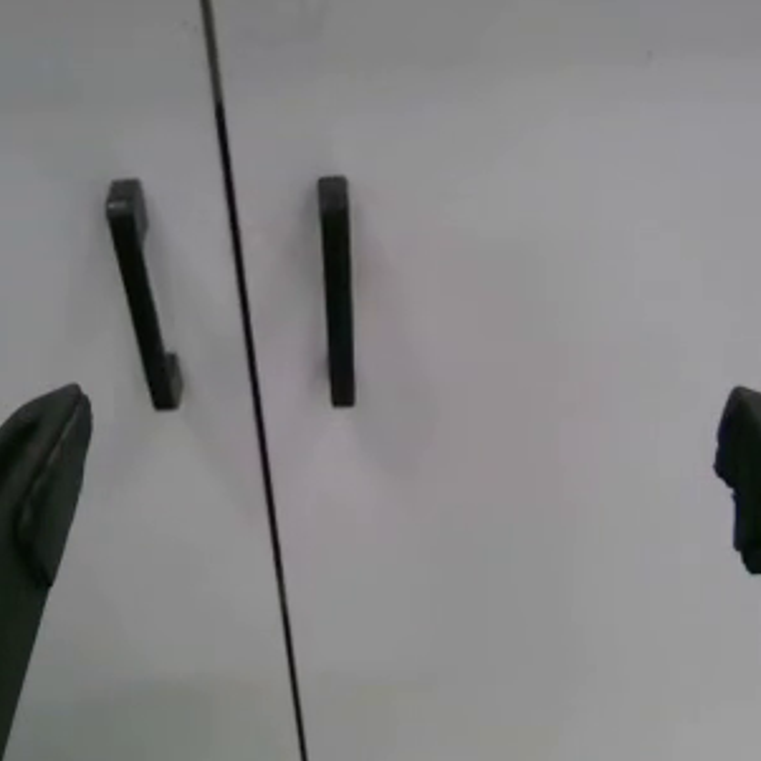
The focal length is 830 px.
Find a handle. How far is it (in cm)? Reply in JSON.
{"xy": [122, 208], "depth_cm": 30.8}
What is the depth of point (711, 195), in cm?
32.9
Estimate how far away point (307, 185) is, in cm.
32.2
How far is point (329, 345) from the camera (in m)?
0.348
